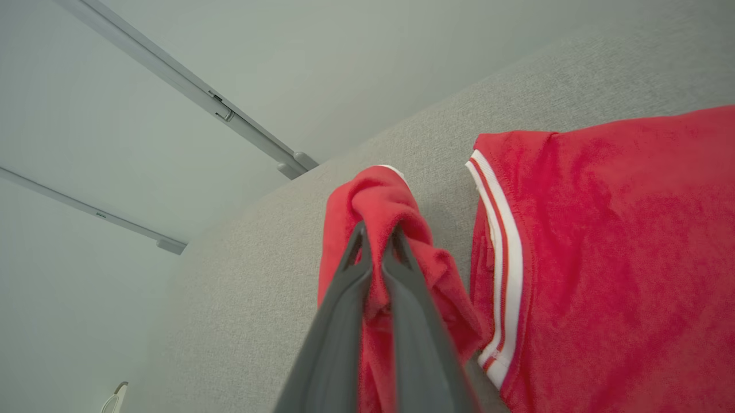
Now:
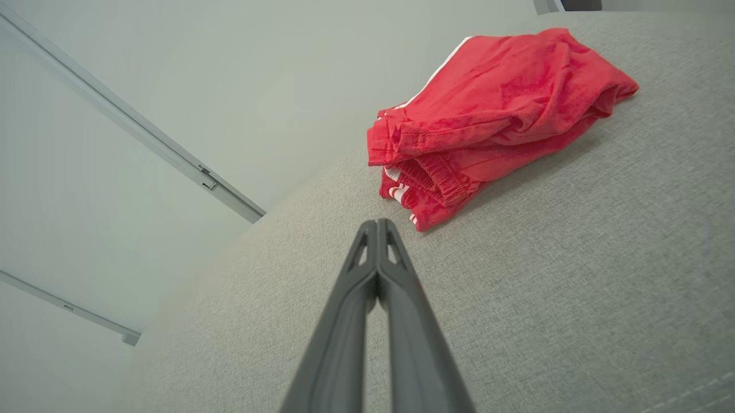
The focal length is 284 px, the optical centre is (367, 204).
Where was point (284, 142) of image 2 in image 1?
[314, 72]
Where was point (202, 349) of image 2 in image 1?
[213, 386]
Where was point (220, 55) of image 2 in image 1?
out of view
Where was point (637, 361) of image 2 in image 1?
out of view
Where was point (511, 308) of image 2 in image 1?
out of view
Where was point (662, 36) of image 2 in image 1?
out of view
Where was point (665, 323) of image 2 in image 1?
out of view
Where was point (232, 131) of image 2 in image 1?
[246, 53]
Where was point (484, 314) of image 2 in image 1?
out of view
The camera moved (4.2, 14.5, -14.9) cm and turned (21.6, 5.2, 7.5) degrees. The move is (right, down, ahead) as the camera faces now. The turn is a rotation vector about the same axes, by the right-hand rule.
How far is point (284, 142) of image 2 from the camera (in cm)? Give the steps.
Same point in image 1: (314, 72)
Lens distortion: small
Corrected for the turn = (314, 72) rotated by (-21.6, -5.2, -7.5) degrees = (284, 195)
Shift in y = 195 − 142 = 53 px
Pixels from centre = 195 − 204 = -9 px
Depth = (focal length × move down − pixels from centre × move ahead) / shift = (284 × 14.5 − (-9) × (-14.9)) / 53 = (4118 − 134.1) / 53 = 3983.9 / 53 = 75.2 cm
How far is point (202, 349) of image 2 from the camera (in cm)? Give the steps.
Same point in image 1: (213, 386)
Lens distortion: small
Corrected for the turn = (213, 386) rotated by (-21.6, -5.2, -7.5) degrees = (140, 662)
Shift in y = 662 − 349 = 313 px
Pixels from centre = 662 − 204 = 458 px
Depth = (focal length × move down − pixels from centre × move ahead) / shift = (284 × 14.5 − 458 × (-14.9)) / 313 = (4118 − (-6824.2)) / 313 = 10942.2 / 313 = 35.0 cm
